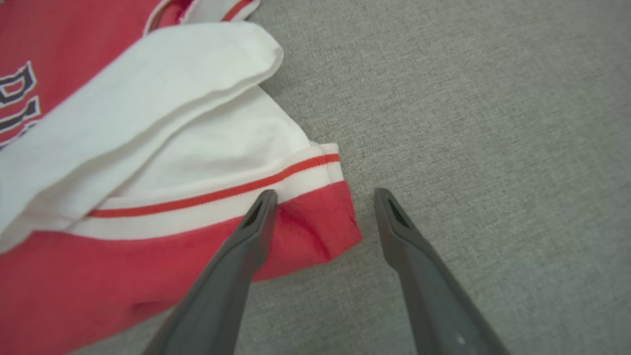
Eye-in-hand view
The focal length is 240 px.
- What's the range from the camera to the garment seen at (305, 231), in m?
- The camera is 0.100 metres from the garment seen at (305, 231).
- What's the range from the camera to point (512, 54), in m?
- The camera is 0.124 metres from point (512, 54).
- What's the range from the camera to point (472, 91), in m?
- The camera is 0.118 metres from point (472, 91).
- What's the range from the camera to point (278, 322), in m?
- The camera is 0.093 metres from point (278, 322).
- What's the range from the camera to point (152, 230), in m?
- The camera is 0.098 metres from point (152, 230).
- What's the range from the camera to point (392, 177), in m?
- The camera is 0.107 metres from point (392, 177).
